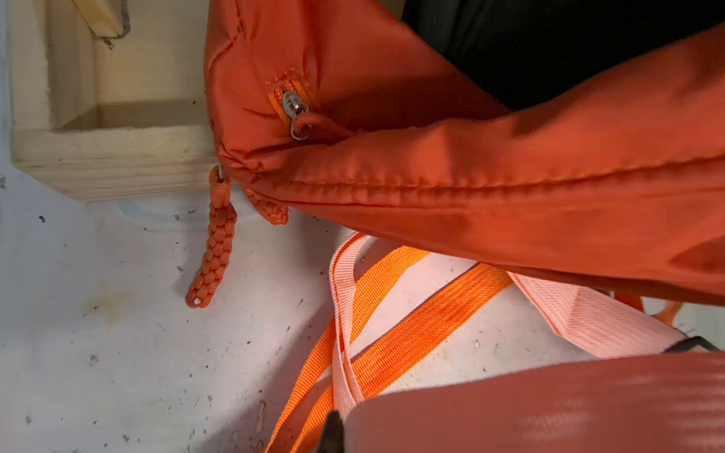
Which is farther from the spot the photo was taken from, the surface at (119, 229) or the surface at (210, 147)? Answer: The surface at (119, 229).
is the surface at (250, 42) more distant from the lens than the surface at (201, 163)
Yes or no? Answer: No.
Depth reading at the surface at (119, 188) (centimeters)? Answer: 17.2 centimeters.
Along the viewing direction, how far away is the surface at (442, 12) (centimeters)? Answer: 11.6 centimeters.
